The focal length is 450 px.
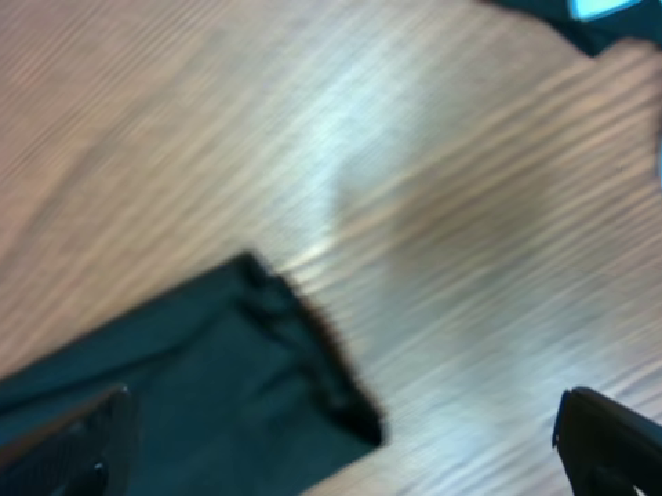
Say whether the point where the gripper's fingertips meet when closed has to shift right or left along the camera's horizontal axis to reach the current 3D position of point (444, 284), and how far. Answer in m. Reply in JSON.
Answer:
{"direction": "right", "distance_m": 0.060}

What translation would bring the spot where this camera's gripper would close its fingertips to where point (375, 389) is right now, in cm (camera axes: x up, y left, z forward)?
(-5.1, -2.4, 17.4)

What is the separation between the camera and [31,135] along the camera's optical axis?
10.56 inches

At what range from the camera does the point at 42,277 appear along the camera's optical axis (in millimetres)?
289

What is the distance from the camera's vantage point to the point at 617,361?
9.47 inches

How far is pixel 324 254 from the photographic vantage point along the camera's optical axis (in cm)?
25.4

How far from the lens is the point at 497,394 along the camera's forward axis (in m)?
0.257

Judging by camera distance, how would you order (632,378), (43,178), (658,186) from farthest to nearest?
1. (43,178)
2. (632,378)
3. (658,186)

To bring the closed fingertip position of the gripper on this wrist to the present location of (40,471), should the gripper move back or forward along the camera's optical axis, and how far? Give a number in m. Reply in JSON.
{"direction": "back", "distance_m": 0.028}

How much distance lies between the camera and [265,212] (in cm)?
25.5

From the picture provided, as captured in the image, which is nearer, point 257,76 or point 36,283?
point 257,76

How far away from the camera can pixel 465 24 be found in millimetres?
216

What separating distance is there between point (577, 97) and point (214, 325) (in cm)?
23.2

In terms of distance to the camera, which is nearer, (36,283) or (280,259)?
(280,259)

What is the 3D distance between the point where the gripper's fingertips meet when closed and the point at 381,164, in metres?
0.165

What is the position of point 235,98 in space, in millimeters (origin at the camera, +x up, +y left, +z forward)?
(81, 52, 243)

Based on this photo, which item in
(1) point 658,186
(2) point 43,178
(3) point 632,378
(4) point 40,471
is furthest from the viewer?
(2) point 43,178

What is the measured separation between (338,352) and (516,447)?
0.396 ft

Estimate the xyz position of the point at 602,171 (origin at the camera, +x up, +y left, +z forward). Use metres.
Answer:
(0.039, -0.137, 0.220)

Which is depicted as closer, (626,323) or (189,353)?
(626,323)

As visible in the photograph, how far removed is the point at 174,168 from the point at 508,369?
223 mm

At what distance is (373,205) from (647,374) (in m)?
0.178

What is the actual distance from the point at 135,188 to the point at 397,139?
0.504 ft

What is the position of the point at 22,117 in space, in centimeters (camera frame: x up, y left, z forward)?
(7.6, 18.0, 26.6)

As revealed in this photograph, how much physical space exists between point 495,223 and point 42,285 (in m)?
0.280

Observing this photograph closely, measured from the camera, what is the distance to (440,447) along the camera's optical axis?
27.0 centimetres

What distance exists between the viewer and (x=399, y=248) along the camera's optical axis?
24.7cm
